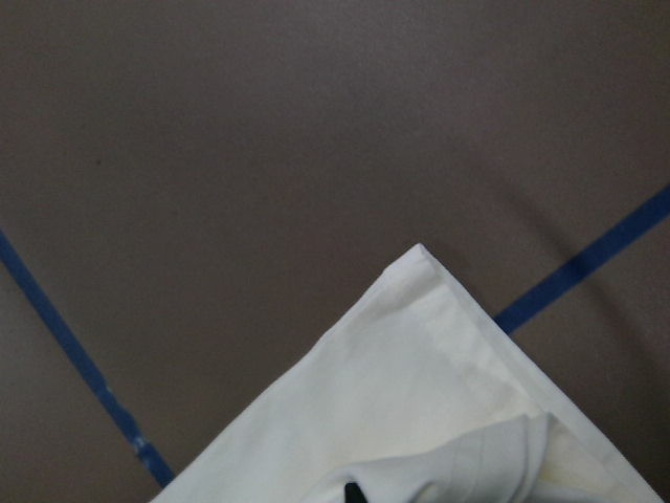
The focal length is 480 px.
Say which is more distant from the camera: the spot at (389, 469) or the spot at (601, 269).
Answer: The spot at (601, 269).
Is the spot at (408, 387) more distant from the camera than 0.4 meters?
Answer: No.
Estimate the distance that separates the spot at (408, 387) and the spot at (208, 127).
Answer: 0.157 meters.
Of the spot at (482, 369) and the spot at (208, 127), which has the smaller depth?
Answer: The spot at (482, 369).
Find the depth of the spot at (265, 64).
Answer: 0.235 meters.
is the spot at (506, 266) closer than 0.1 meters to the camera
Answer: No.
